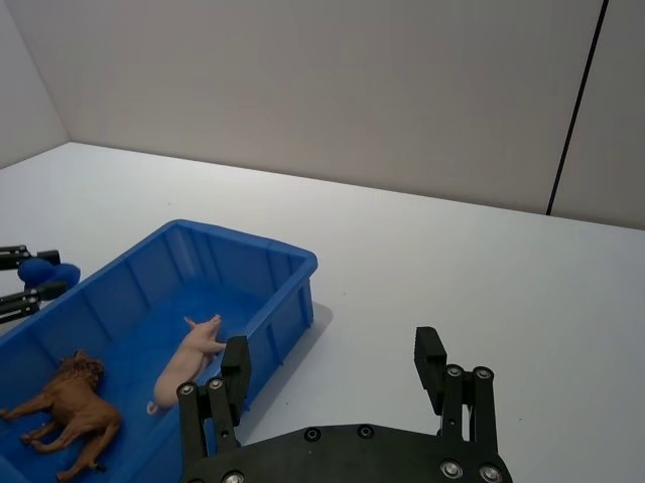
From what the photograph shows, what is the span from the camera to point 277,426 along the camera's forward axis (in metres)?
0.30

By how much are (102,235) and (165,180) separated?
155mm

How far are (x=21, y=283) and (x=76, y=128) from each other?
19.75 inches

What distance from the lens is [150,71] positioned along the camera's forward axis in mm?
653

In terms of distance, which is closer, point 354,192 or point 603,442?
point 603,442

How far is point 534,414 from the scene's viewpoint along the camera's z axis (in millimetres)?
286

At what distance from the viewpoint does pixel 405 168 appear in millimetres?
545

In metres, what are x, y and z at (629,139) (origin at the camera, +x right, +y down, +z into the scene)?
(0.318, -0.106, 0.404)

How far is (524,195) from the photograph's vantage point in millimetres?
489

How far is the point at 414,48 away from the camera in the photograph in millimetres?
455

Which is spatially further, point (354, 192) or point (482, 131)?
point (354, 192)

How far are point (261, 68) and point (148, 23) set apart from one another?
0.669 feet

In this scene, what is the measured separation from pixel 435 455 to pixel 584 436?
23.4cm

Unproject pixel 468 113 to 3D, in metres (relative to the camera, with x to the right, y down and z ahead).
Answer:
(0.174, -0.152, 0.466)

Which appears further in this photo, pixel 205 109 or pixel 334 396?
pixel 205 109

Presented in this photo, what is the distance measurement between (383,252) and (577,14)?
0.30 metres

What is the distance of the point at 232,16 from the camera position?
0.54m

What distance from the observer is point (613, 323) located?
13.51 inches

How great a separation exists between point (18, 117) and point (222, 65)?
18.80 inches

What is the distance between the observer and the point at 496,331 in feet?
1.15

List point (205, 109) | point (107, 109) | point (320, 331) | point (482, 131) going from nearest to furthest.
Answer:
point (320, 331) → point (482, 131) → point (205, 109) → point (107, 109)

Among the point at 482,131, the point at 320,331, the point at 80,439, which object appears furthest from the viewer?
the point at 482,131

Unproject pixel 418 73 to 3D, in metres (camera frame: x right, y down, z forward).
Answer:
(0.117, -0.200, 0.469)
